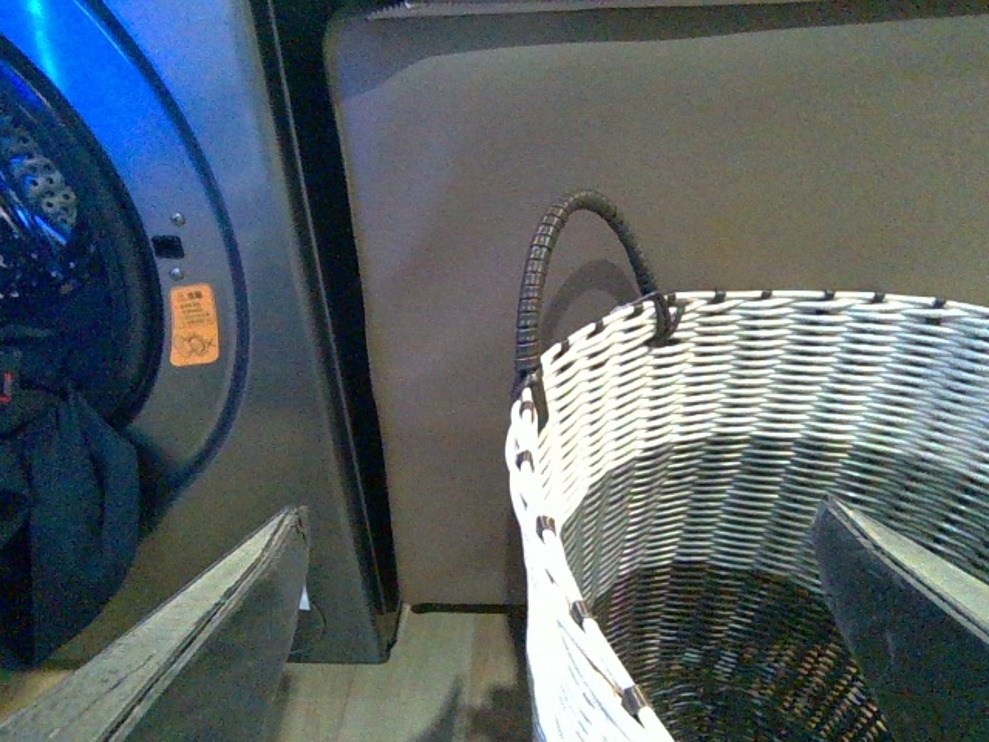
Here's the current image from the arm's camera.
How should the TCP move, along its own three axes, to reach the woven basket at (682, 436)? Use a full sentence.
It's 13.1 centimeters to the right, 19.8 centimeters down and 30.1 centimeters forward.

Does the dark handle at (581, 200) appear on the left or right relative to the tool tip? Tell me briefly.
Right for the dark handle at (581, 200).

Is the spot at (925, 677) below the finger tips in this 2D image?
Yes.

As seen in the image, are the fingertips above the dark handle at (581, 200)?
No.

